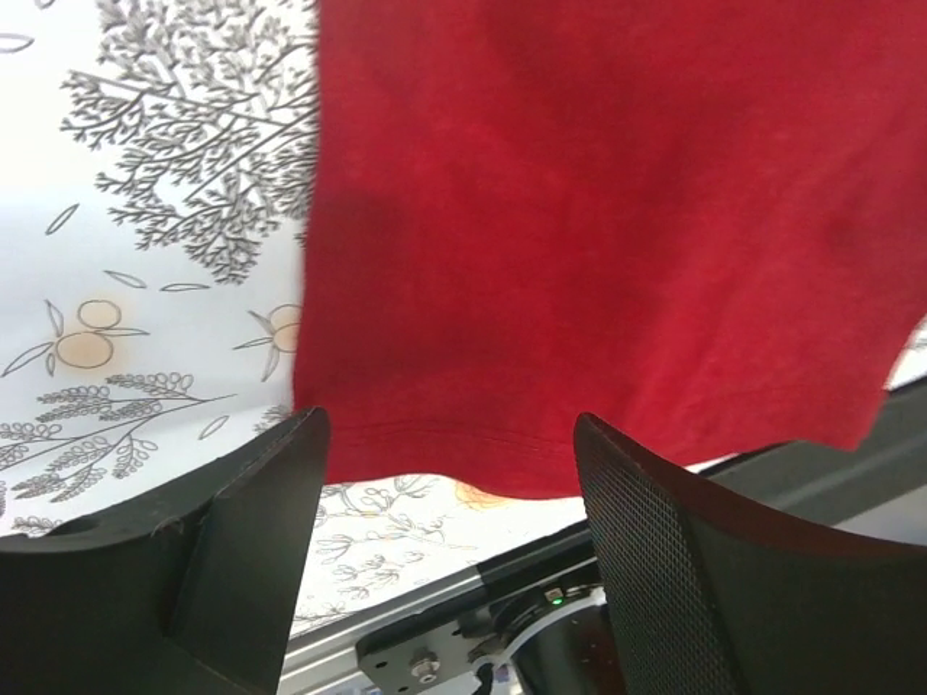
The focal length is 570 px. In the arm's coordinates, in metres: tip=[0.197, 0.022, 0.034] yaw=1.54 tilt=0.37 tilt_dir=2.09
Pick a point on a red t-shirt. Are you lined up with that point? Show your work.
Red t-shirt: pixel (635, 213)
Going straight down, the gripper lands at: (423, 368)
Gap right in the image ≈ 0.061 m
Gap up in the image ≈ 0.041 m
Image right, in the arm's axes = (cos(yaw), sin(yaw)) = (cos(1.54), sin(1.54)) = (0.031, 1.000)
Image up, in the arm's axes = (-sin(yaw), cos(yaw)) = (-1.000, 0.031)
Move = gap right · image right + gap up · image up = 0.061 · (0.031, 1.000) + 0.041 · (-1.000, 0.031) = (-0.039, 0.062) m
Target = tip + move = (0.197, 0.022) + (-0.039, 0.062) = (0.158, 0.084) m
Distance to move = √((-0.039)² + 0.062²) = 0.073 m
Lined up (within 0.02 m)? 0.073 ≥ 0.02, so no
